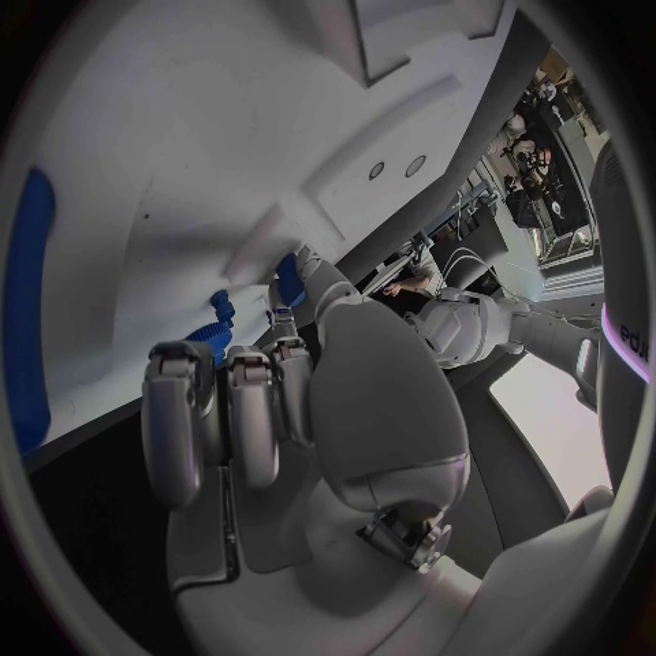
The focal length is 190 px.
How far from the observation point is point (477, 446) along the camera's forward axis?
1374 millimetres

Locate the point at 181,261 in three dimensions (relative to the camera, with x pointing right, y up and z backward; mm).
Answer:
(-66, 25, -69)

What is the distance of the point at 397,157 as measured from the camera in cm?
9.6

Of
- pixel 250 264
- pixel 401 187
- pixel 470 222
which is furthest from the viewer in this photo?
pixel 470 222

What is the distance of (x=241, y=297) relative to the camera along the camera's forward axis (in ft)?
0.479

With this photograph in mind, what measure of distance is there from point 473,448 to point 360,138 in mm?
2329

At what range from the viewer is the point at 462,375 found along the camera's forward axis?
2391 mm

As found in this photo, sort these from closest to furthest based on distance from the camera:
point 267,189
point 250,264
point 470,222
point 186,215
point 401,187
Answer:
point 186,215 < point 267,189 < point 250,264 < point 401,187 < point 470,222

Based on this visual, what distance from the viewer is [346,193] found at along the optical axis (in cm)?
10.4

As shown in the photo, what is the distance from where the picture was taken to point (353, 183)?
99mm

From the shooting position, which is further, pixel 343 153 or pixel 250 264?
pixel 250 264

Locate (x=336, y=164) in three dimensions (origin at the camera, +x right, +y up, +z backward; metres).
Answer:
(0.008, 0.068, -0.082)

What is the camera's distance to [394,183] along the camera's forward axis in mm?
129

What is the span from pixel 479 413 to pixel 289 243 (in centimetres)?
259.4

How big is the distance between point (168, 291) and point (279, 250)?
7.0 centimetres

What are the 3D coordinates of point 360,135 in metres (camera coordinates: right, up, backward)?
(0.019, 0.078, -0.074)

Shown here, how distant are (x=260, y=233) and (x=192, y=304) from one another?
0.060 metres

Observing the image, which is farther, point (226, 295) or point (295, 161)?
point (226, 295)

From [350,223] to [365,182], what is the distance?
43 millimetres

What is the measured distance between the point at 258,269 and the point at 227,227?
1.63 inches

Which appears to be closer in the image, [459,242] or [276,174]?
[276,174]

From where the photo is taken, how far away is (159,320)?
86mm

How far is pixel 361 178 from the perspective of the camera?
98mm
